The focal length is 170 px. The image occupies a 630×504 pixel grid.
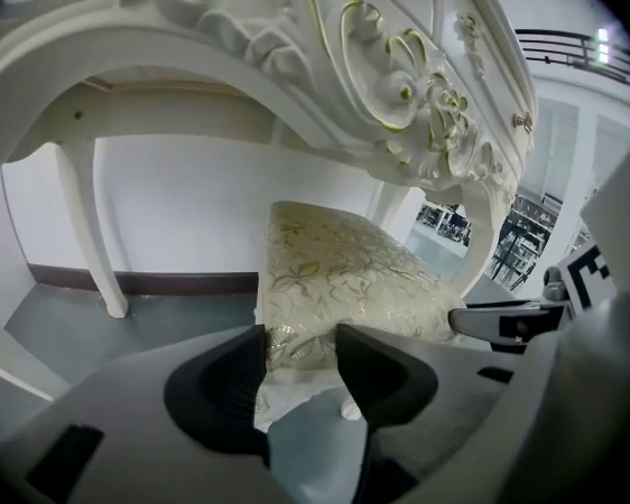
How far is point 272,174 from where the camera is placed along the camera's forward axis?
1.526 ft

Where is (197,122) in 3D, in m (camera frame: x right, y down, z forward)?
(-0.290, -0.326, 0.300)

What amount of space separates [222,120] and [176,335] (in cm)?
67.0

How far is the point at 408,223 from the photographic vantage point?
76.0cm

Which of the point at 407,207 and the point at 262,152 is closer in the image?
the point at 262,152

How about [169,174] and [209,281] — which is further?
[209,281]

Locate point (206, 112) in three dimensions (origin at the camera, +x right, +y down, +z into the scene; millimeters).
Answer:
(-264, -348, 294)

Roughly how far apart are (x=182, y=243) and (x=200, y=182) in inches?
8.08

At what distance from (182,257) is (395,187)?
767mm

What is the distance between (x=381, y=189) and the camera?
60.6cm

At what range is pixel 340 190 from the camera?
23.18 inches

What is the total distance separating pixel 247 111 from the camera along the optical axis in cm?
33.3

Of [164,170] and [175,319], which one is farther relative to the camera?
[175,319]

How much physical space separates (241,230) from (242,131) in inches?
11.57

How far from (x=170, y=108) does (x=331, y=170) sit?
499mm

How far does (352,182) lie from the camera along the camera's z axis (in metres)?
0.58

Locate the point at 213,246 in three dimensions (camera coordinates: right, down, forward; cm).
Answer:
(-32.9, -1.4, 49.5)

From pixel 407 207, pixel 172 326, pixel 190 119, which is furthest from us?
pixel 407 207

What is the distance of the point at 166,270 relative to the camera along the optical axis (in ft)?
1.50

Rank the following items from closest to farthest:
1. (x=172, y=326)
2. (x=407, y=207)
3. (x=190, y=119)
1. (x=190, y=119)
2. (x=172, y=326)
3. (x=407, y=207)

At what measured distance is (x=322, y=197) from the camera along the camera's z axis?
1.891 feet

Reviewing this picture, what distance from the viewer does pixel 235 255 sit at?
0.54 m

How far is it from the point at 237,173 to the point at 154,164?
238 mm
